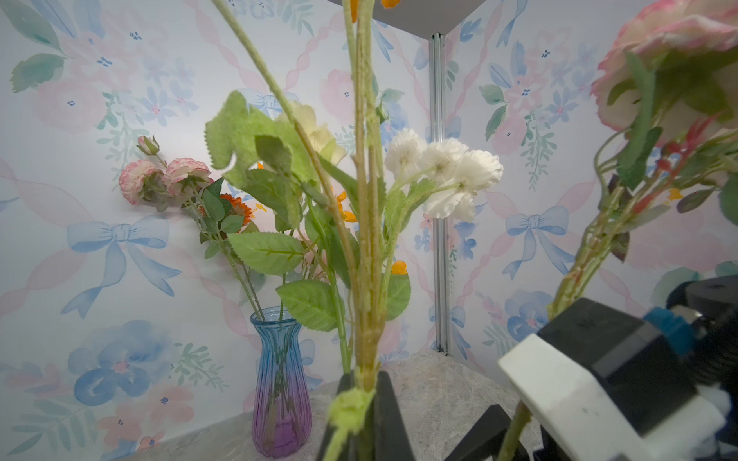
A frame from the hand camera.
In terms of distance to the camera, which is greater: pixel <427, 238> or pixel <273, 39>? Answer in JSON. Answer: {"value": "pixel <427, 238>"}
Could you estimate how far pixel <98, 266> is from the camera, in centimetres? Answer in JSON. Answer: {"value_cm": 46}
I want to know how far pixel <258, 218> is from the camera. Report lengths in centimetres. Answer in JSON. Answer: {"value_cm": 61}
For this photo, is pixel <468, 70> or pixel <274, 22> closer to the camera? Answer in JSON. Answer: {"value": "pixel <274, 22>"}
